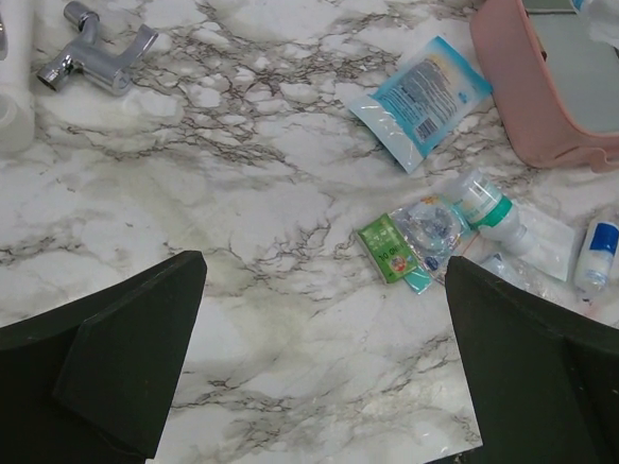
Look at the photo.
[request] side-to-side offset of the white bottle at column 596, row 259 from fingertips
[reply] right: 29.0 centimeters
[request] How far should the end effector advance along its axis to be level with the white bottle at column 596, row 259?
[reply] 17.1 centimeters
